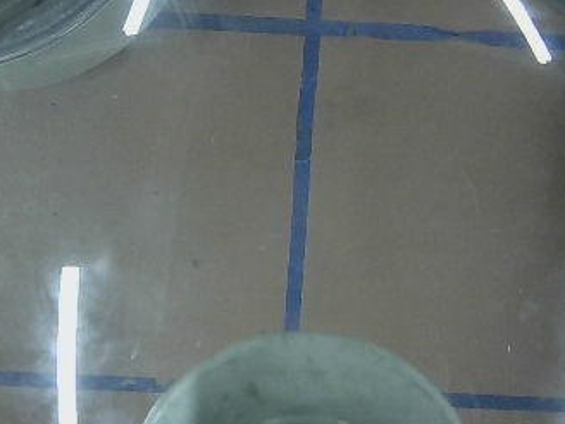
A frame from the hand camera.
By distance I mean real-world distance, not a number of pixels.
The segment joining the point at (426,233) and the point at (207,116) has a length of 15.9 cm.
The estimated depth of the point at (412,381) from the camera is 15.4 cm.
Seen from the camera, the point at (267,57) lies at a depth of 50.1 cm.
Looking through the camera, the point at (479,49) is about 50.9 cm away.
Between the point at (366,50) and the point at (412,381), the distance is 37.6 cm.
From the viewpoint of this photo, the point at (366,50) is 50.5 cm away.
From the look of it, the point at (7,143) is 49.8 cm from the camera.
